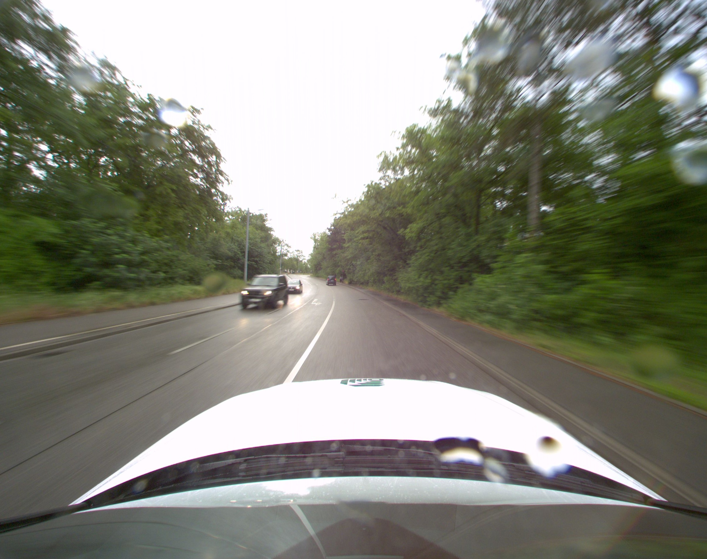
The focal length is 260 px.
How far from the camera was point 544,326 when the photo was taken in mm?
6286

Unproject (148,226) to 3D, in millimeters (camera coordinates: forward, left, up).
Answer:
(17999, 14301, 3441)

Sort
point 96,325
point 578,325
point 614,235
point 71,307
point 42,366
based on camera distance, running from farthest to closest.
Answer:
point 71,307 → point 96,325 → point 614,235 → point 578,325 → point 42,366

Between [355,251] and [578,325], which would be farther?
[355,251]

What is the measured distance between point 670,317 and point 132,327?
13342 mm

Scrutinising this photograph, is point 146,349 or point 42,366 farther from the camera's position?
point 146,349

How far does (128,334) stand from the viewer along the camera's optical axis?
25.0 feet

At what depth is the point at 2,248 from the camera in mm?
10082

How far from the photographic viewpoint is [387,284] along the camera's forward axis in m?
22.4

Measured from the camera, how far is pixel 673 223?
5.42 metres

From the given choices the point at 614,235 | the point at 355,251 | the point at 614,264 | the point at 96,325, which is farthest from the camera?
the point at 355,251

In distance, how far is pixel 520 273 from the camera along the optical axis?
6647 mm

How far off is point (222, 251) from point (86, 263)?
22.2 meters

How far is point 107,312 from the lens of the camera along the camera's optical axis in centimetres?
1052

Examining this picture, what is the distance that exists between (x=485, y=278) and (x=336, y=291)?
78.6ft

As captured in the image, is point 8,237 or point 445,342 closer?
point 445,342

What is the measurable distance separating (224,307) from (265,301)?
7.58 ft

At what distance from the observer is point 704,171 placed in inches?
189

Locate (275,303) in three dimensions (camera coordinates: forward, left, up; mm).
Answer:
(15010, 4694, -1440)

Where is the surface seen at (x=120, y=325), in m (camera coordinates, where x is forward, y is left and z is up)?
(8.30, 7.46, -1.48)

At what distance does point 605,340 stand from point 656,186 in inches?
136

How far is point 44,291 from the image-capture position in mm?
10534

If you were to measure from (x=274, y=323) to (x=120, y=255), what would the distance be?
892 centimetres
